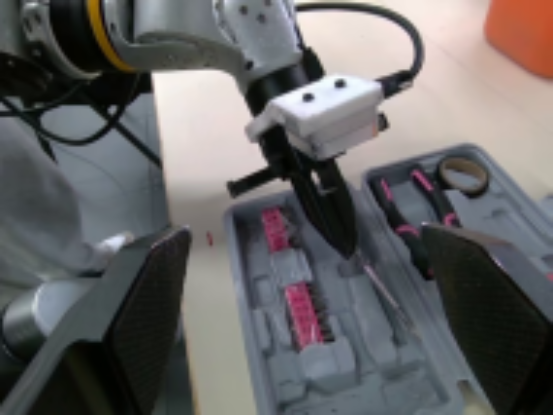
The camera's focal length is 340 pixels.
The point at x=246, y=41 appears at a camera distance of 21.4 centimetres.
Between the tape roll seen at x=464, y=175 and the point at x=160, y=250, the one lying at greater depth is the tape roll seen at x=464, y=175.
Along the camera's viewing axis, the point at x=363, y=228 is 27.8 centimetres out.
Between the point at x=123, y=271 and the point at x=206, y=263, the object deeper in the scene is the point at x=206, y=263.
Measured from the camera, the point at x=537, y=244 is 25.3 centimetres away.
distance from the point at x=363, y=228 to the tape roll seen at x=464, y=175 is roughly 11.4 centimetres
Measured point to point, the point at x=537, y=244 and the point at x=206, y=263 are 26.4 centimetres apart.
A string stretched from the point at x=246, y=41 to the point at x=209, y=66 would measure 3.4 centimetres.
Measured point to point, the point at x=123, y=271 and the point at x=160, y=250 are 1.1 centimetres apart.
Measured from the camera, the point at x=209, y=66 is 23.3 centimetres away.
